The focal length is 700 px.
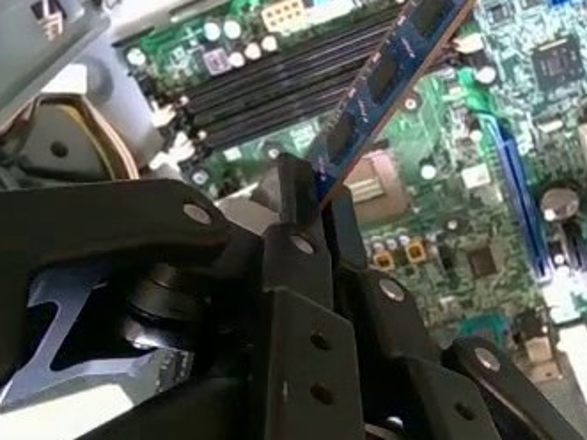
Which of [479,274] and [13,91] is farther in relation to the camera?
[479,274]

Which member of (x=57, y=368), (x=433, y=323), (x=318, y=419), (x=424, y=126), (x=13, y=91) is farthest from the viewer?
(x=433, y=323)

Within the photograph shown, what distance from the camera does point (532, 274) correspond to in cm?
40.0

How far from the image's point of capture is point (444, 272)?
0.404 m

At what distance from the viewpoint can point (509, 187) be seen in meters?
0.370

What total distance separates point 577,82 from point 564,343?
15.4 cm

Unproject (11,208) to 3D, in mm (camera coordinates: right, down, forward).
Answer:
(-37, -1, 90)

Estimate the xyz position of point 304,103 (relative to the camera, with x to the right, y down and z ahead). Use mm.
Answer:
(5, -58, 350)

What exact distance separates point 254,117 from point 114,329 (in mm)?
256

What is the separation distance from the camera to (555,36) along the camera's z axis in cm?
33.1

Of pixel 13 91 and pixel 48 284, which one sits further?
pixel 13 91

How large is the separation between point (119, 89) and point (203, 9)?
6.5cm

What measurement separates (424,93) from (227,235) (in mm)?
256

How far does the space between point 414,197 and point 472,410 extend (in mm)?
292

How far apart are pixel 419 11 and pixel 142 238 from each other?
0.236ft

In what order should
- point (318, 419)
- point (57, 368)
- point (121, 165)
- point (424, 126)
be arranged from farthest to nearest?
point (121, 165) > point (424, 126) > point (57, 368) > point (318, 419)

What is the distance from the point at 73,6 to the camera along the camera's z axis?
12.61 inches

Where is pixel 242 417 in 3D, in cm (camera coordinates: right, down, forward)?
(-0.6, 2.3, 8.2)

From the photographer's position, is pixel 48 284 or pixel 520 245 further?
pixel 520 245

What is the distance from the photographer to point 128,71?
0.361 metres

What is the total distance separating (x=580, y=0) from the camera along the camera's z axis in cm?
32.2

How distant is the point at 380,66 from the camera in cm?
14.1

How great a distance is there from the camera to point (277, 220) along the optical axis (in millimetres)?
130
